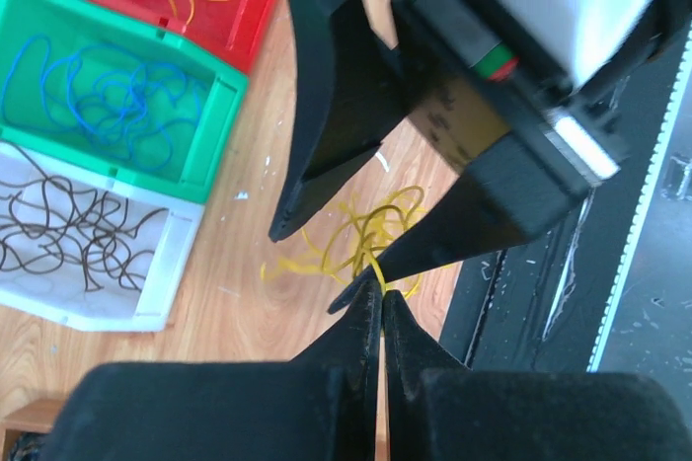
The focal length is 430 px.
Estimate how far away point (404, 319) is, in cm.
11.0
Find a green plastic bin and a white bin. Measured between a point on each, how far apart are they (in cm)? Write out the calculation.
Green plastic bin: at (76, 24), depth ≈ 34.6 cm
White bin: at (93, 291), depth ≈ 37.1 cm
Difference in the image plane ≈ 22.3 cm
Depth difference = 37.1 − 34.6 = 2.5 cm
Distance = √(difference in the image plane² + depth difference²) = √(22.3² + 2.5²) = 22.4 cm
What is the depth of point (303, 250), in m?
0.416
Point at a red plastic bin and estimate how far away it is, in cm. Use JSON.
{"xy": [227, 25], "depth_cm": 39.6}
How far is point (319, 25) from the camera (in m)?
0.102
